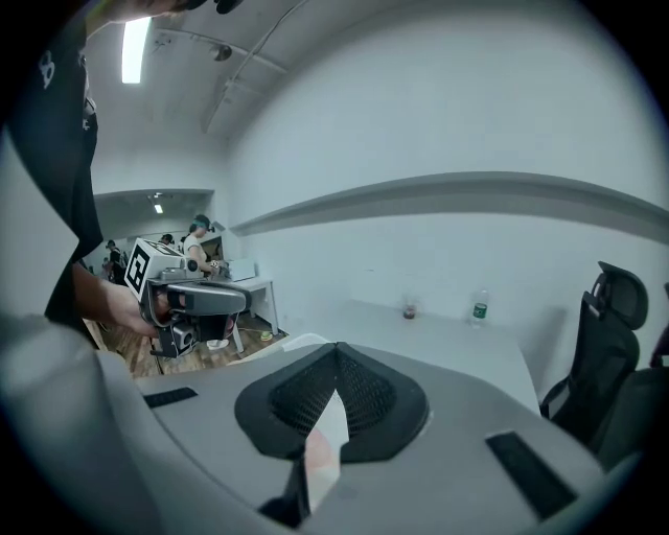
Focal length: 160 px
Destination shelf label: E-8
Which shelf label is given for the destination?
The destination shelf label is E-8.
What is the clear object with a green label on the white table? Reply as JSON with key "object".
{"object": "bottle"}
Please give distance of the surface at (346, 214) from the bottle at (480, 308). No need to be exact. Use a full sentence.
The segment joining the surface at (346, 214) and the bottle at (480, 308) has a length of 95 cm.
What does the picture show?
A fisheye view of a white-walled room where someone holds a gripper device with a black-and-white marker, with a table, a black office chair and other people in the background.
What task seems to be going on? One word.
Gripping
